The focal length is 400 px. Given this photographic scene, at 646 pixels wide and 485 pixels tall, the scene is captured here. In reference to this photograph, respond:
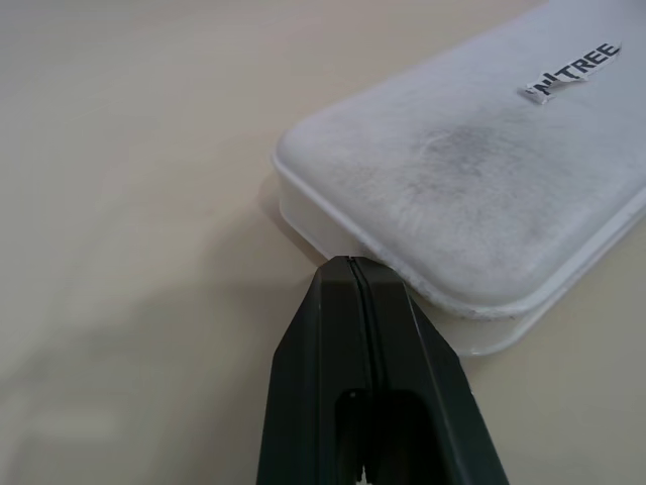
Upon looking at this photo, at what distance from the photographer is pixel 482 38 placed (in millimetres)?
145

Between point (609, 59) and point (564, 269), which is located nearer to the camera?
point (564, 269)

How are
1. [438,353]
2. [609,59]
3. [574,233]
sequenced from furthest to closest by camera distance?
[609,59], [574,233], [438,353]

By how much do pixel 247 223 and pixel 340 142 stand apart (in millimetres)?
42

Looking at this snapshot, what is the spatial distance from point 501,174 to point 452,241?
0.028 m

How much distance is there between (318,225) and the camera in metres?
0.111

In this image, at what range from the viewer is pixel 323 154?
10.5 centimetres

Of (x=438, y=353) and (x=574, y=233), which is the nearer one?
(x=438, y=353)

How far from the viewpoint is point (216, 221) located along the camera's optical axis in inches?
5.12

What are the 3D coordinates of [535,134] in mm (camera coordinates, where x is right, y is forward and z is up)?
(59, 110, 31)

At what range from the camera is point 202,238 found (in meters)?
0.126

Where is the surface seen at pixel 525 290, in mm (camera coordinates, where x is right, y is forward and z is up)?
(41, 80, -9)

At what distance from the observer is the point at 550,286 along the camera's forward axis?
0.084m

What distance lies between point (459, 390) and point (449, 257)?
0.031m

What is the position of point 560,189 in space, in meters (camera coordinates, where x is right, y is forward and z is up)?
(0.058, 0.097, 0.013)

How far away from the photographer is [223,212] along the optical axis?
5.20 inches

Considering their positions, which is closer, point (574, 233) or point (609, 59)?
point (574, 233)

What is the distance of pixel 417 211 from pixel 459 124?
3.8 cm

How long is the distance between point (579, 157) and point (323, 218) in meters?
0.070

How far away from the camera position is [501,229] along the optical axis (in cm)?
8.8

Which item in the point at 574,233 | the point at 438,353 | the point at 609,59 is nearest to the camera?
the point at 438,353

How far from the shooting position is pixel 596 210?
0.309ft
